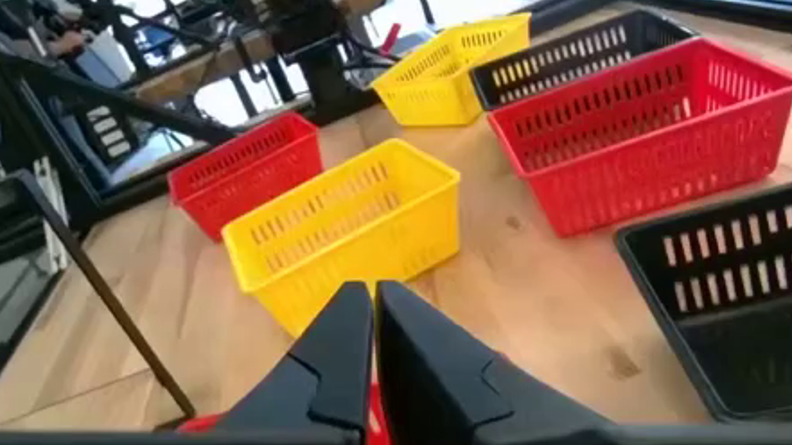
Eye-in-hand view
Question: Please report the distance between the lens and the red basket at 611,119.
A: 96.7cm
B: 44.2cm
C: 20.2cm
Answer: B

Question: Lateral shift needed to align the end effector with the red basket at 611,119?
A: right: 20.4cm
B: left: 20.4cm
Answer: A

